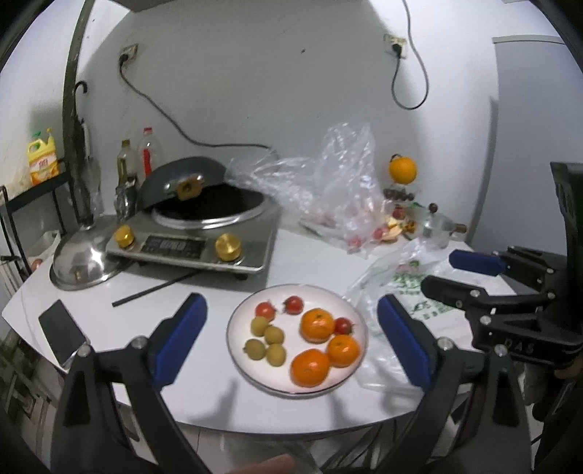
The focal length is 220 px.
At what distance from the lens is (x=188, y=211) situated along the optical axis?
41.3 cm

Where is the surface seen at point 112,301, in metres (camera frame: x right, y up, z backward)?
(-0.320, -0.119, -0.294)

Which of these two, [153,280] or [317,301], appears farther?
[153,280]

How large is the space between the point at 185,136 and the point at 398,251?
0.728 m

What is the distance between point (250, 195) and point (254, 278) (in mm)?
199

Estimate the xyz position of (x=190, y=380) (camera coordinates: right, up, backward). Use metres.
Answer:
(-0.121, -0.175, -0.207)

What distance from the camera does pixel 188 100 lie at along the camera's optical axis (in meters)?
0.599

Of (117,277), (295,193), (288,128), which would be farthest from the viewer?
(288,128)

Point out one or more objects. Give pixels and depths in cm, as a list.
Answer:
- white plate (239, 356): 22.9 cm

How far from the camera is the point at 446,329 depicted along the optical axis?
28.0 centimetres

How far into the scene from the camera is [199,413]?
6.71 inches

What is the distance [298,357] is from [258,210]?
1.016ft

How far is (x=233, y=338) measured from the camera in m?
0.248

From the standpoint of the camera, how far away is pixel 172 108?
0.605 meters

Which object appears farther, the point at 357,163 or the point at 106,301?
the point at 357,163

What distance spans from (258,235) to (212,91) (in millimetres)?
562

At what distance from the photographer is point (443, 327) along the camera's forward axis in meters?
0.285

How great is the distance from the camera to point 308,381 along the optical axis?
194mm
